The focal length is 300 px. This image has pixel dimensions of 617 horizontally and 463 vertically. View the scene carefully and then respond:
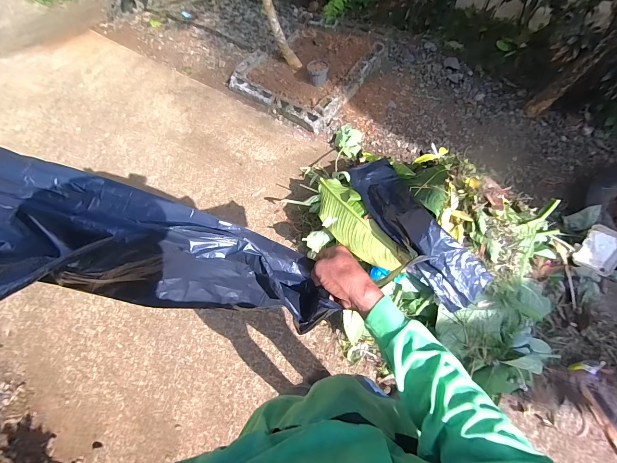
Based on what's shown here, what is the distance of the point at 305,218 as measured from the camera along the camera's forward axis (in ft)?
5.132

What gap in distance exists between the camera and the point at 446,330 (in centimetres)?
115.4

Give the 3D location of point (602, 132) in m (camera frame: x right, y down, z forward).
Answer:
(1.796, -0.605, 1.820)

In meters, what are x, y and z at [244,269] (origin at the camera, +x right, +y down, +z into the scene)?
(-0.103, 0.062, 0.481)

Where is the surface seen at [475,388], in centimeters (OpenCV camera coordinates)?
(18.6, 17.5, 33.3)

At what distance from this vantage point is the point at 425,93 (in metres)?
2.109

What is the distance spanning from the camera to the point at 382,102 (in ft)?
6.599

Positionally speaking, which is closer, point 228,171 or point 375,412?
point 375,412

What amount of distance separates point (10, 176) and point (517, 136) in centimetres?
229.3

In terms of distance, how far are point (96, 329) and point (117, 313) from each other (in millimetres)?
113

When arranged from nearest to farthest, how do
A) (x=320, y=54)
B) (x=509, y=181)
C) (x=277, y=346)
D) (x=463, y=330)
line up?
1. (x=463, y=330)
2. (x=277, y=346)
3. (x=509, y=181)
4. (x=320, y=54)

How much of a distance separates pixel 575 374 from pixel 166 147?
248.2cm

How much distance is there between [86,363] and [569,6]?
3256 millimetres

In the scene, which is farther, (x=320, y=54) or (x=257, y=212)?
(x=320, y=54)

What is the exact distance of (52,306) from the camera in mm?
1568

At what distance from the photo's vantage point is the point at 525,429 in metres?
1.173

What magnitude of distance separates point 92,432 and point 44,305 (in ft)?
2.359

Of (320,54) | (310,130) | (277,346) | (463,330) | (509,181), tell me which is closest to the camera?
(463,330)

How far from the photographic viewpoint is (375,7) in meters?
2.264

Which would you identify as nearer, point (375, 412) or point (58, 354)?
point (375, 412)

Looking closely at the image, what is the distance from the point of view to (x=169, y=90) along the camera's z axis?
230.9 cm

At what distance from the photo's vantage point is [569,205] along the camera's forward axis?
1.491m

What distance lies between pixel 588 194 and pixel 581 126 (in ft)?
2.433
